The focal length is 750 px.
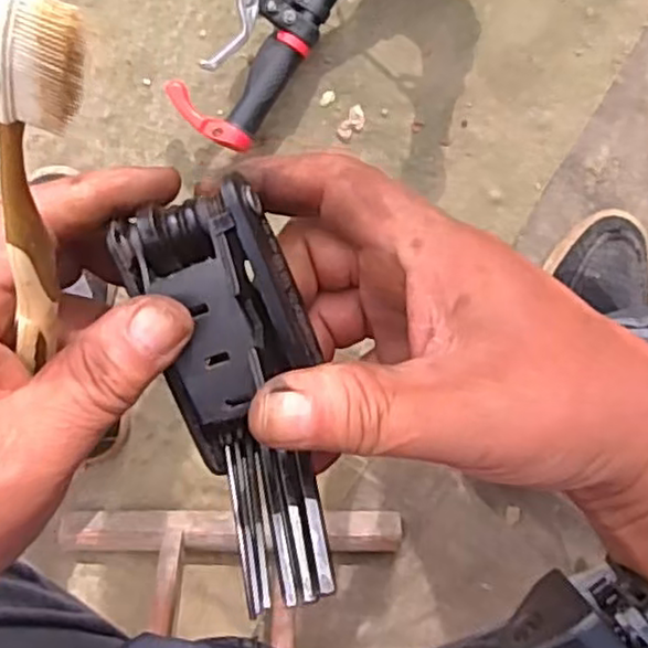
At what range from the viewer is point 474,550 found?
0.762 metres

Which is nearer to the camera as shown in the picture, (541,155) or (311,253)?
(311,253)

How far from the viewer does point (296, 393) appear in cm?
19.5

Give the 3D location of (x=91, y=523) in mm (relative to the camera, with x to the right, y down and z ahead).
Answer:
(-223, 189, 729)

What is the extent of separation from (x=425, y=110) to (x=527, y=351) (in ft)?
1.812

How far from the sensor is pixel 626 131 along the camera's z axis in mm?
719

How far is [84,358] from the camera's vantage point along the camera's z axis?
204mm

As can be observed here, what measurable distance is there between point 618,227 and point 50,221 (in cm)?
59.9

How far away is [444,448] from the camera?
0.197m

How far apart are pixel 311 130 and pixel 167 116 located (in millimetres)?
138

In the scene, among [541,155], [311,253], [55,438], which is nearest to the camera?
[55,438]

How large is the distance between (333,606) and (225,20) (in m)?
0.576

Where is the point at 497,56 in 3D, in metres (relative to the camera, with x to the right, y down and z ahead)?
(0.166, -0.258, 0.707)

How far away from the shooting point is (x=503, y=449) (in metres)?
0.197

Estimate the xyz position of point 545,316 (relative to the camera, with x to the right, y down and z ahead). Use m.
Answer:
(0.061, -0.003, 0.209)

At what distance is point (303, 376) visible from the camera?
19.8 cm

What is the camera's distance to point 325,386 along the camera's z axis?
19.7 centimetres

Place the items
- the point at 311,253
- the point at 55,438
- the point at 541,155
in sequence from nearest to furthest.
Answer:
1. the point at 55,438
2. the point at 311,253
3. the point at 541,155

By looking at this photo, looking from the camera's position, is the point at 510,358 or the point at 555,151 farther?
the point at 555,151

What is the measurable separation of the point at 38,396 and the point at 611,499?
0.547 ft

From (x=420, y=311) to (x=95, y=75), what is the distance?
0.573 m

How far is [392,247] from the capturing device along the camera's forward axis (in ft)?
0.726
